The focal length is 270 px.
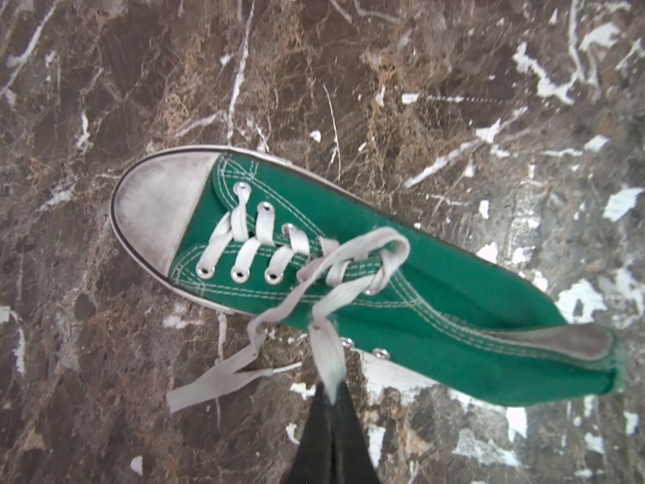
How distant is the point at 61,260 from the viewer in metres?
0.20

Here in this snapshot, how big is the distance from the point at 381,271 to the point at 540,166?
0.14 m

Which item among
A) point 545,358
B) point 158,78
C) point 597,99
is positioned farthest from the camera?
point 158,78

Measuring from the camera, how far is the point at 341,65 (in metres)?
0.19

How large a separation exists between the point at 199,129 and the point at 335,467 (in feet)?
0.68

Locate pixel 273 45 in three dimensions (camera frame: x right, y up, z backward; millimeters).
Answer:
(-35, 135, -200)

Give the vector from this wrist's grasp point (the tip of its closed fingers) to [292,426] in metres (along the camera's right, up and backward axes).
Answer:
(-0.020, -0.056, -0.074)

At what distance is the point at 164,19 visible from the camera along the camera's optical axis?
21.3 centimetres

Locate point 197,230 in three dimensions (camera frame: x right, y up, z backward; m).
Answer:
(-0.066, 0.006, -0.146)

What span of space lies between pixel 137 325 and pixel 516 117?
285 mm

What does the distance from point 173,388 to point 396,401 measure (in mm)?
142

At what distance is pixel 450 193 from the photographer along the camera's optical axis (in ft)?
0.57

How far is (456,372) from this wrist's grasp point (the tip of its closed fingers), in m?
0.07

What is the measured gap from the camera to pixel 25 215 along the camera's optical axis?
0.21 m

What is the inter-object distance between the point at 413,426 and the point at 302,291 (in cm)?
10.9

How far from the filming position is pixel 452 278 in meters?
0.14

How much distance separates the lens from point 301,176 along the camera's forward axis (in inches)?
6.32

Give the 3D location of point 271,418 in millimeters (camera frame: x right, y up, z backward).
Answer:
(-31, -102, -170)

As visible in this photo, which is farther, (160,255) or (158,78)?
(158,78)

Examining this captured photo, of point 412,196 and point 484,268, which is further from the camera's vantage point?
point 412,196

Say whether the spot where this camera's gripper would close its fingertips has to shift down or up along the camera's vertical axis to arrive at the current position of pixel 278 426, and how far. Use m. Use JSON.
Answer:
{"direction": "down", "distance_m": 0.056}

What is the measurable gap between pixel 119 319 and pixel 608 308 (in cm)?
31.0

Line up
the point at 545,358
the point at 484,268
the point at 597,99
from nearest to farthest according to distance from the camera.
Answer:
the point at 545,358 → the point at 484,268 → the point at 597,99

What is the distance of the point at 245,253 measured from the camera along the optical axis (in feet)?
0.46

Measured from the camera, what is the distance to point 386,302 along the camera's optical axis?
13.0 centimetres

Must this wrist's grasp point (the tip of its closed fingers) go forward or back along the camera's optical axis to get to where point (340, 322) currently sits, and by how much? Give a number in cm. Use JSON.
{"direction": "forward", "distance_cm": 3.8}

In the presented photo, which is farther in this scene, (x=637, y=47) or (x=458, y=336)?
(x=637, y=47)
